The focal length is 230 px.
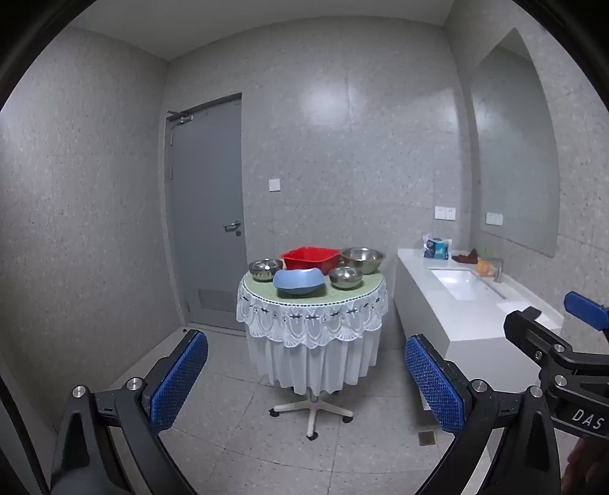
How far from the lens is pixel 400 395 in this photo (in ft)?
4.13

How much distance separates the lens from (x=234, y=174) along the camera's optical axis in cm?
202.9

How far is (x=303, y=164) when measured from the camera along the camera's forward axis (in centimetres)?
180.2

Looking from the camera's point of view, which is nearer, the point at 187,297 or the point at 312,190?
the point at 312,190

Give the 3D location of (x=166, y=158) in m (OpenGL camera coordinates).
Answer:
(-1.431, 1.076, -1.948)

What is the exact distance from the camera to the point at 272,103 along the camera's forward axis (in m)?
1.71

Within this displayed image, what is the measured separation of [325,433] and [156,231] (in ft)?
7.16

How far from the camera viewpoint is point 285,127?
1748mm

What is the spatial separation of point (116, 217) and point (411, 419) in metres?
2.57

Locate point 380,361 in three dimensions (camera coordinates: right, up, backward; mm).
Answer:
(568, -744, -1630)

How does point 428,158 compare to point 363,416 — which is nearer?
point 363,416

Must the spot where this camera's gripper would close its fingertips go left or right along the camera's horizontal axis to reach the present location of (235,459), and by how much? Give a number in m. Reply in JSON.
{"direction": "left", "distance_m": 0.360}

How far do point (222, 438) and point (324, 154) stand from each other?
2.08 meters

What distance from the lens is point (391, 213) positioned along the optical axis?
5.659 feet

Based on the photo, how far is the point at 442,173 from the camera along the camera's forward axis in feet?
5.01

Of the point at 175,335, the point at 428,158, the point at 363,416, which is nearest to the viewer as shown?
the point at 363,416

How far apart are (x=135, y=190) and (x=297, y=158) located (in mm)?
1478

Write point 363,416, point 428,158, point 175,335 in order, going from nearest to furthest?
point 363,416 < point 428,158 < point 175,335

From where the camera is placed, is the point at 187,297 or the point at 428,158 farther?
the point at 187,297

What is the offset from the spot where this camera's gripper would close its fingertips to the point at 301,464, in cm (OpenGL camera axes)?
(-2.0, -96.3, -72.4)

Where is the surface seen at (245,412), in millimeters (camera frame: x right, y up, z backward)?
(-366, -906, -1201)

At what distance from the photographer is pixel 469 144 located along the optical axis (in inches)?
54.44

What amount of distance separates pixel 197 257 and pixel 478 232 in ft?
8.65

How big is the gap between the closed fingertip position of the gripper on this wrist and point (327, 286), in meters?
0.84

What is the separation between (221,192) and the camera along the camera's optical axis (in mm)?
2113

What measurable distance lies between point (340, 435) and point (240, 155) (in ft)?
7.49

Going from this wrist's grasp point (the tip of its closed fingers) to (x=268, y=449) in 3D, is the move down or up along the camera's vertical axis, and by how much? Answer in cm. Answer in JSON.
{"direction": "down", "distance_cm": 94.2}
